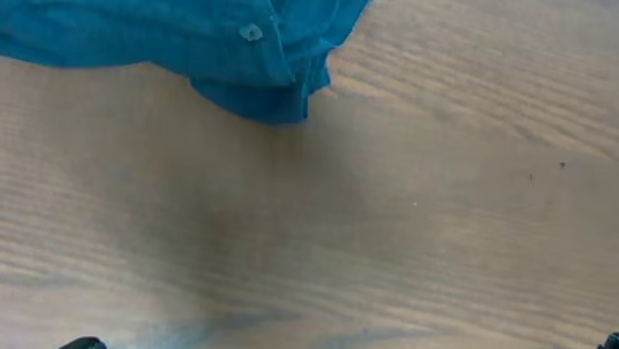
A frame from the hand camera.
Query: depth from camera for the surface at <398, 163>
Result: 419 millimetres.
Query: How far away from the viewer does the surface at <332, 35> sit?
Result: 412 millimetres.
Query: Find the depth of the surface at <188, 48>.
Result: 368 millimetres.
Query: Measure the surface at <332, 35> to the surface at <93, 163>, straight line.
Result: 202 millimetres.
